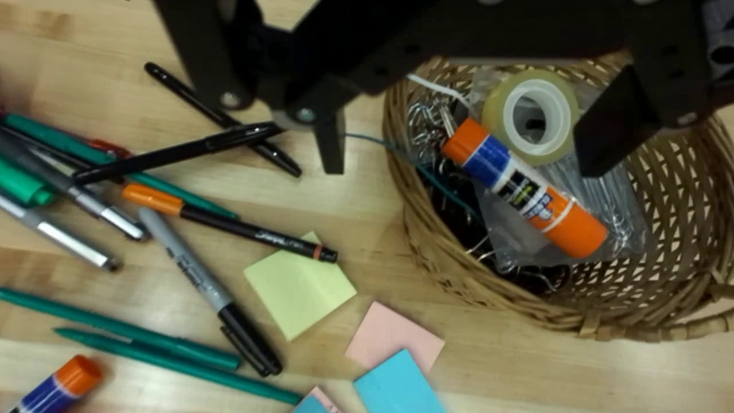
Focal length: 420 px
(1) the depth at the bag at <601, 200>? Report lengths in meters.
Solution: 0.278 meters or so.
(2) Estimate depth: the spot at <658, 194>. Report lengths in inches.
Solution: Looks like 11.2 inches.
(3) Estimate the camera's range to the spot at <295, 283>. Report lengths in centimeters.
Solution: It's about 28.1 centimeters away.
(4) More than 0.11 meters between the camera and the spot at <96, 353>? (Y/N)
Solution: Y.
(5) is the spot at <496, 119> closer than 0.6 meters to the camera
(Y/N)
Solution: Y.
